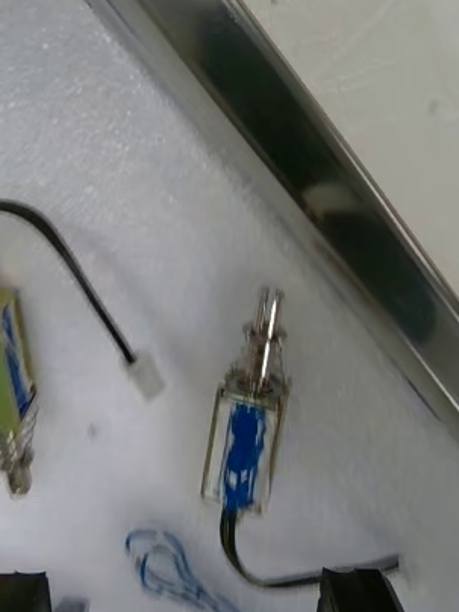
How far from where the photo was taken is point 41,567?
16.8 centimetres

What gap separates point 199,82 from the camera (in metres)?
0.094

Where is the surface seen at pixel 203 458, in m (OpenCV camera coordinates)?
(-0.007, 0.039, 0.153)

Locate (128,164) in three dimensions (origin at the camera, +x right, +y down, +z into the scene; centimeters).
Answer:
(-2.1, -2.9, 12.3)

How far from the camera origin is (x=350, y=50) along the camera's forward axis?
4.74 inches

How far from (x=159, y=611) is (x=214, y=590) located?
0.019 metres

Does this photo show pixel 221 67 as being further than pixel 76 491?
No

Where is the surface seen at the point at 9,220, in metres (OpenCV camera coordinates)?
(-0.048, -0.019, 0.128)

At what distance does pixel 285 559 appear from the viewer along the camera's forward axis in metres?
0.167

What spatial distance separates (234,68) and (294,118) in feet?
0.040

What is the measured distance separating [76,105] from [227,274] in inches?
1.88

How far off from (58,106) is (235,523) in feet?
0.372

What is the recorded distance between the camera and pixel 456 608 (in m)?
0.174

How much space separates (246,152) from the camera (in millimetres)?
100

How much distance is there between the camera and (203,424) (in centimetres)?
14.9

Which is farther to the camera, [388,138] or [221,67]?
[388,138]

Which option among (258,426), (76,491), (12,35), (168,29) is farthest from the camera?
(76,491)

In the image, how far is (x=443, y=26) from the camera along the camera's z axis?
0.391 ft

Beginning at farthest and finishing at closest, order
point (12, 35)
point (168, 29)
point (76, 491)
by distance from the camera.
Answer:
point (76, 491)
point (12, 35)
point (168, 29)

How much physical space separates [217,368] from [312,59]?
7.1 cm

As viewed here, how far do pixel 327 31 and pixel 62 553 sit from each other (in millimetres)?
149

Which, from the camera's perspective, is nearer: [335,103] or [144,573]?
[335,103]

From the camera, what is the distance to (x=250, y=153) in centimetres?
9.9
